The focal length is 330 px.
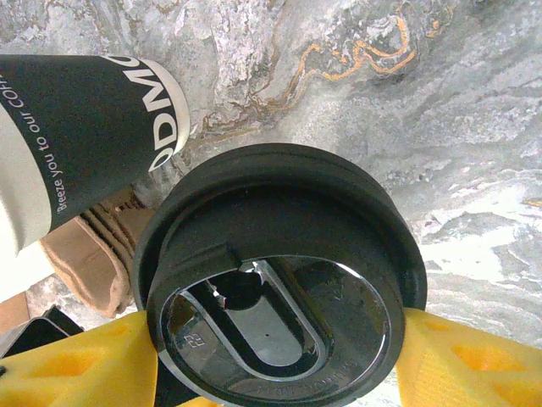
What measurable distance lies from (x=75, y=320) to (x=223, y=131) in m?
0.48

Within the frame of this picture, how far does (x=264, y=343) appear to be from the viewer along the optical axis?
0.285 feet

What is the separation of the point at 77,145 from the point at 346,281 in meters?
0.12

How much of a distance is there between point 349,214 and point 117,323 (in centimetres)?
6.5

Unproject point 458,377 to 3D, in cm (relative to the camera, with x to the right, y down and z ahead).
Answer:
(3.5, 3.3, 6.1)

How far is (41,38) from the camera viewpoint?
9.56 inches

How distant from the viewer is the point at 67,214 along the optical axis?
0.485ft

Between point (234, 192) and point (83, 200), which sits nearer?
point (234, 192)

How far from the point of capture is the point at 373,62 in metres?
0.13

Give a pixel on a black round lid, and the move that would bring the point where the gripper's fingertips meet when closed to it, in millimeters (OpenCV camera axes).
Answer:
(279,213), offset (1, -33, -16)

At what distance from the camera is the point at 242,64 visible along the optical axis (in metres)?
0.17

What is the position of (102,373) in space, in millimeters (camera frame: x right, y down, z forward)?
(-33, 33, 64)

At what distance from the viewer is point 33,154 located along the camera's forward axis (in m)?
0.12

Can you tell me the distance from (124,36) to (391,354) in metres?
0.22

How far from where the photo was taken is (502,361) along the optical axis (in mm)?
69

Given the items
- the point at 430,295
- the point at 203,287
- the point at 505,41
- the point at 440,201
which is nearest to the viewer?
the point at 203,287

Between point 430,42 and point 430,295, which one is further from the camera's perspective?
point 430,295

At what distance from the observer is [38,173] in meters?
0.12
